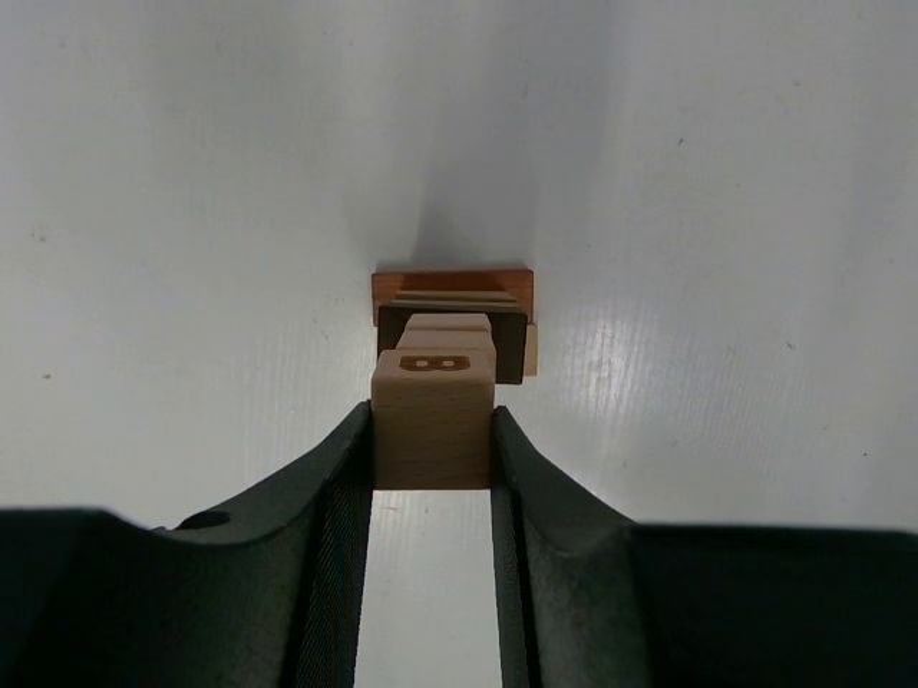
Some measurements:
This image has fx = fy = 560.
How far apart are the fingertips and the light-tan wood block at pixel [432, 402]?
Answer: 14 millimeters
